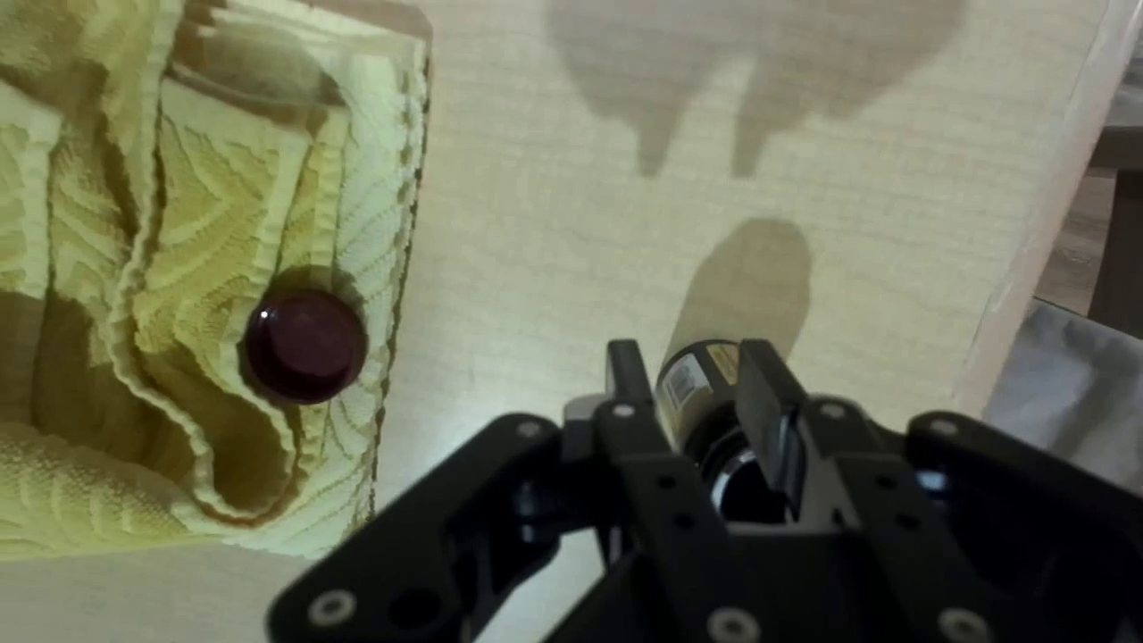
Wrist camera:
What would you say the width of the dark reddish-brown round cap @ (304, 340) is? Answer: approximately 4.0 cm
